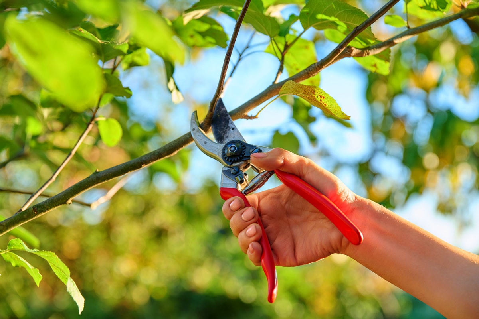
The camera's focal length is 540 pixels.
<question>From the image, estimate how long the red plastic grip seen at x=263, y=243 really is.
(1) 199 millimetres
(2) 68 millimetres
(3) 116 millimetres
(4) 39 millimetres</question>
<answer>(3) 116 millimetres</answer>
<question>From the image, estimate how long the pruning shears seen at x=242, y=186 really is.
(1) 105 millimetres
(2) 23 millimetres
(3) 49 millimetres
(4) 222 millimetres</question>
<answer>(4) 222 millimetres</answer>
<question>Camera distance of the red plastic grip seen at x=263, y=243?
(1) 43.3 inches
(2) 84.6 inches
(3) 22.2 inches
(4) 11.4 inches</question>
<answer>(3) 22.2 inches</answer>
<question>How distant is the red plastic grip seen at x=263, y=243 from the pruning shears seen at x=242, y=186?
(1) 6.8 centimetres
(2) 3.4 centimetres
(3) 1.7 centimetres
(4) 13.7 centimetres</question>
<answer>(1) 6.8 centimetres</answer>
